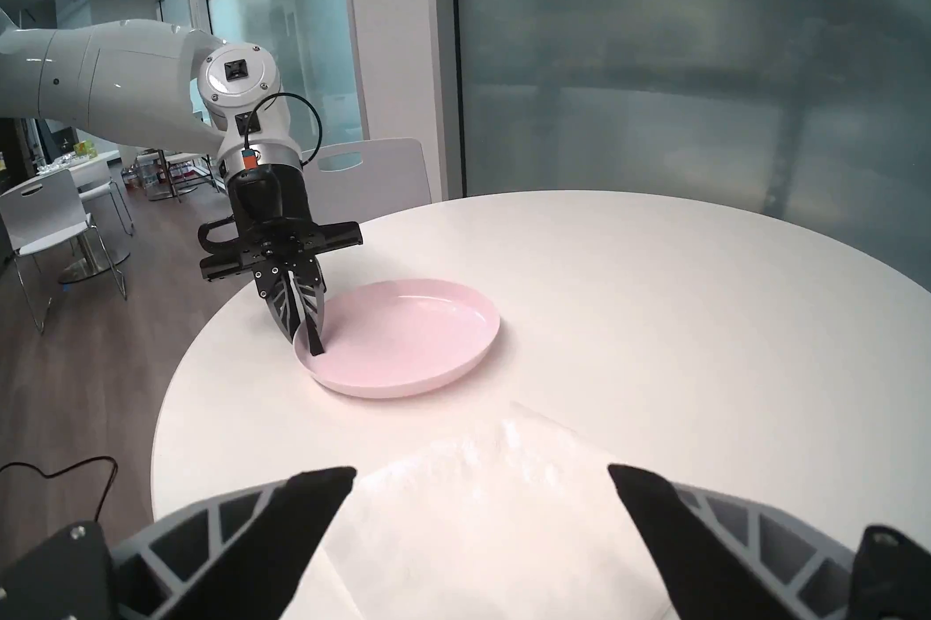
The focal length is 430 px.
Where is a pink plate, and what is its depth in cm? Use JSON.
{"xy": [402, 337], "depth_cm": 40.8}
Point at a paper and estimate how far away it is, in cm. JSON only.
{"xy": [493, 559], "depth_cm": 22.3}
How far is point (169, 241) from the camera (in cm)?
317.9
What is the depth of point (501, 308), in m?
0.451
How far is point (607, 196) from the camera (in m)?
0.784
